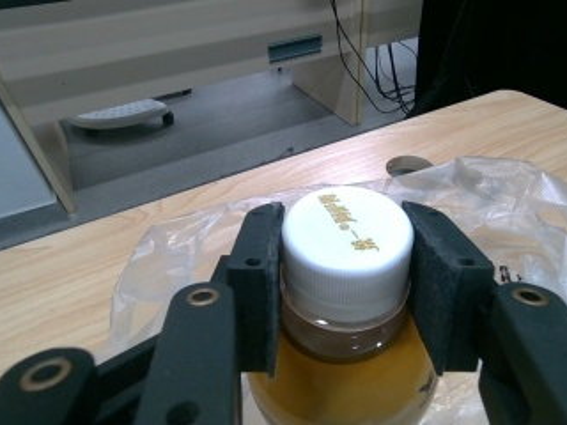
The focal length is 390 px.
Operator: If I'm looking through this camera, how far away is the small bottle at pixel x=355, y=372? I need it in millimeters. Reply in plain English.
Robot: Roughly 86 mm from the viewpoint.
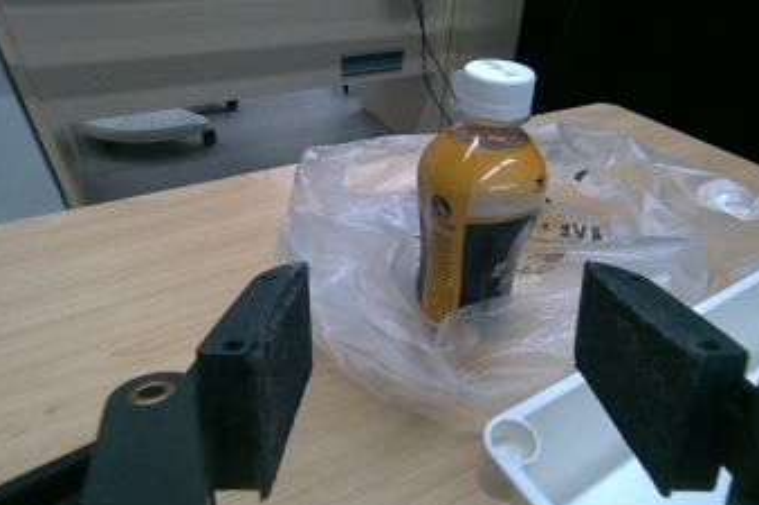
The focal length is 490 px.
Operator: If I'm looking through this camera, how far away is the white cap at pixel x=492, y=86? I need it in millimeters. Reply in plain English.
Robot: Roughly 190 mm from the viewpoint.
